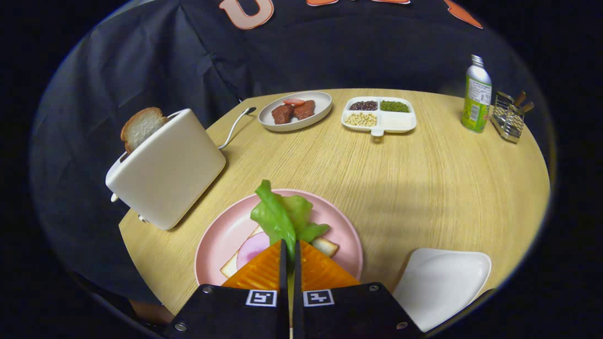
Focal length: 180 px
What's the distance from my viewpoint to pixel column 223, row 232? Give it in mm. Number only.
221

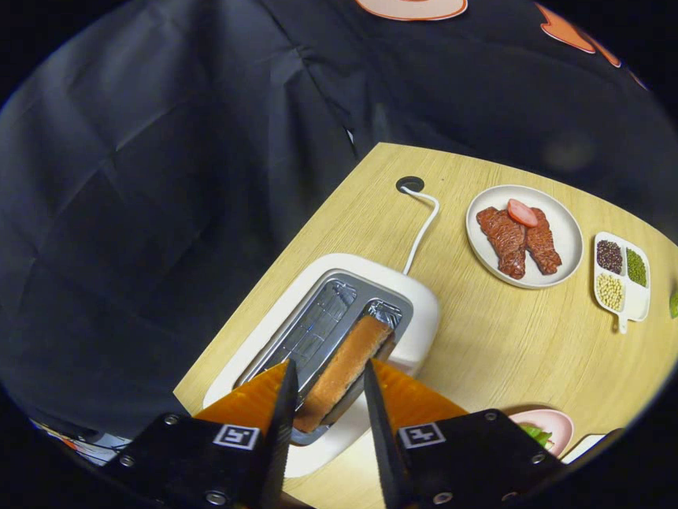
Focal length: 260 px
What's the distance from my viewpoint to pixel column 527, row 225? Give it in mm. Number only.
314

